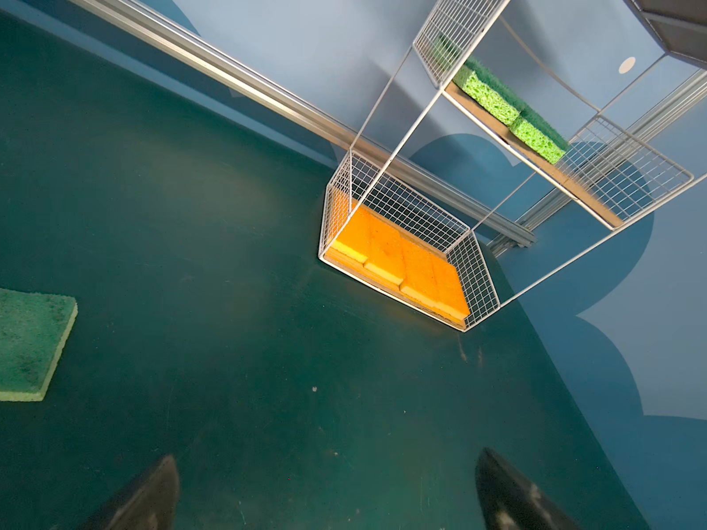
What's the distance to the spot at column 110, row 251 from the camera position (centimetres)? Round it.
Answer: ~26 centimetres
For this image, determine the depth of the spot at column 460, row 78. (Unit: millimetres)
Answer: ~294 millimetres
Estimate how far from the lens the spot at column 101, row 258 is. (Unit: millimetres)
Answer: ~248 millimetres
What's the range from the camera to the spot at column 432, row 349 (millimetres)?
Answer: ~440 millimetres
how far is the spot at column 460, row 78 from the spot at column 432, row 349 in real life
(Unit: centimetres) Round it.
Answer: ~31 centimetres
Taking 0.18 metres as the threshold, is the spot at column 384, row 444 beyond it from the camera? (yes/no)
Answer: Yes
